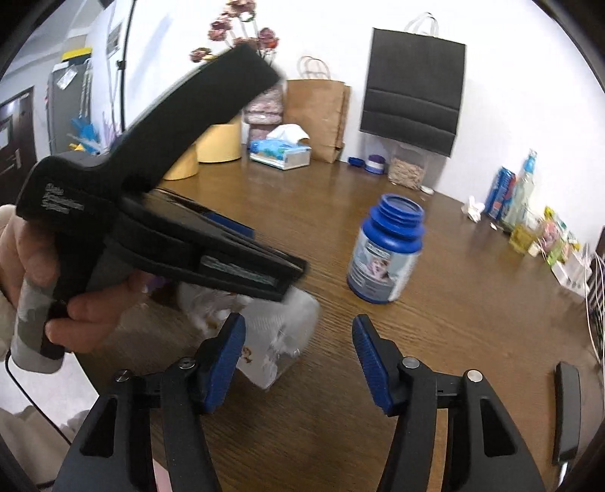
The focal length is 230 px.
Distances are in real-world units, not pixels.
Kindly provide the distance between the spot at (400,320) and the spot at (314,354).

96 millimetres

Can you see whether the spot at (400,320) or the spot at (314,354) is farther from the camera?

The spot at (400,320)

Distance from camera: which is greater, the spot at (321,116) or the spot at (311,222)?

The spot at (321,116)

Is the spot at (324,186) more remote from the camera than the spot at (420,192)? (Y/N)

N

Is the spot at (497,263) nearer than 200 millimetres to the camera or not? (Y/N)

N

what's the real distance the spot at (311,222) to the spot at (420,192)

403 millimetres

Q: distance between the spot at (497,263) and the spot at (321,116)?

602 millimetres

